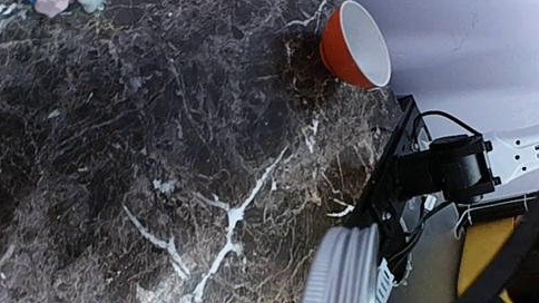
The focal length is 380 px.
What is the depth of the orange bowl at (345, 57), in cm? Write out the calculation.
Physical span ≈ 9.8 cm
Edge pixels: (334, 12), (371, 87)
Span in pixels = √((371 - 334)² + (87 - 12)²) = 84 px
Depth = focal length · physical span / span in pixels = 380 · 9.8 / 84 = 44.3 cm
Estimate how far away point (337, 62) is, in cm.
43.9
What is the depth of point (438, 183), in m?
0.494
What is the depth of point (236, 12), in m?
0.363
